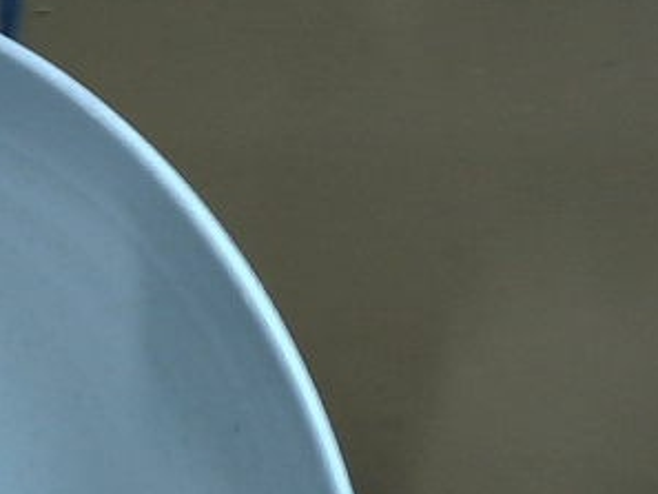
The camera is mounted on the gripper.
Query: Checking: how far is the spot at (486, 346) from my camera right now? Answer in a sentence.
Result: That's 10.4 in.
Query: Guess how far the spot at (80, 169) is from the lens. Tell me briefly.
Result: Roughly 6.8 in.
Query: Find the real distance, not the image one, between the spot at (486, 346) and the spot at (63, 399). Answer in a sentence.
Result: That's roughly 4.7 in.
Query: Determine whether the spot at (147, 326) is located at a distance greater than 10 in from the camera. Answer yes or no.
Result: No.
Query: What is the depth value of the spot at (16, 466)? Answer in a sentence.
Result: It's roughly 7.4 in from the lens.
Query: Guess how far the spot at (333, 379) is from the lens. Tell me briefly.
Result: Depth: 11.0 in.
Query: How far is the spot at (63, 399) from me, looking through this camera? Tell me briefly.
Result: Approximately 7.2 in.
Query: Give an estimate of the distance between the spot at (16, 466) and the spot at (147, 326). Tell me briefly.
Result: roughly 1.5 in
